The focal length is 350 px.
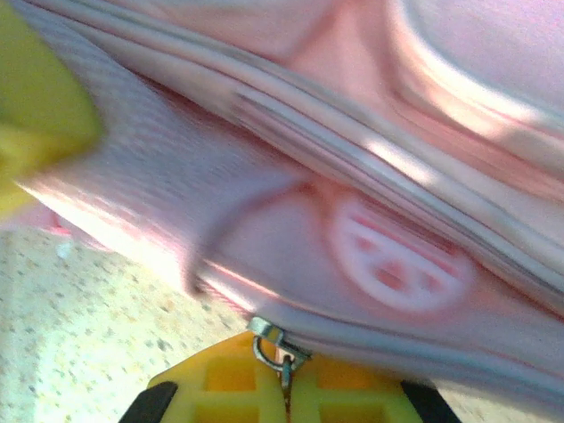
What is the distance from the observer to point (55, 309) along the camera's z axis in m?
0.17

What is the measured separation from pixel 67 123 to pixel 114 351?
5.21 inches

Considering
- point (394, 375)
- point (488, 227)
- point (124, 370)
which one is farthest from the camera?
point (124, 370)

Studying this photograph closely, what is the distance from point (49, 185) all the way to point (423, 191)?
0.286 feet

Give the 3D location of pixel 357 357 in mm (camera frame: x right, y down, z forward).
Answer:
(15, 30, 70)

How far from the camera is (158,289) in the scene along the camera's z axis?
168mm

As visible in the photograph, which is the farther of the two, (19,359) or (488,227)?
(19,359)

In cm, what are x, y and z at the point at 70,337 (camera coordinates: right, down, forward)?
(-10.1, 6.0, 16.5)

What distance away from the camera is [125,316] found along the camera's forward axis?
0.17m

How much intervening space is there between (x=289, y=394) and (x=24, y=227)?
0.18 meters

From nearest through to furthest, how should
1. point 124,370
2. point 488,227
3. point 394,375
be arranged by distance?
point 394,375 < point 488,227 < point 124,370

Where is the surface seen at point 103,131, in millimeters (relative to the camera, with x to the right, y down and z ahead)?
(-40, -18, 78)

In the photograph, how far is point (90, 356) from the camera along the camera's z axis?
0.16 m

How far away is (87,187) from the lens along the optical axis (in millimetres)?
71

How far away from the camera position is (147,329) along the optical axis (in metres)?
0.16

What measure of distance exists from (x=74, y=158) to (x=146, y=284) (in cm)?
11.1

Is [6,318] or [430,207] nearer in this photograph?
[430,207]

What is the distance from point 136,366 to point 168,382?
0.11 metres

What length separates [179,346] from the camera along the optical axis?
159 millimetres

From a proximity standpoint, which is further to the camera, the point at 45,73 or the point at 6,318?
the point at 6,318

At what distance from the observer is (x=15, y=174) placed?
63 millimetres

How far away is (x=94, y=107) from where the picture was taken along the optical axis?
0.257 feet
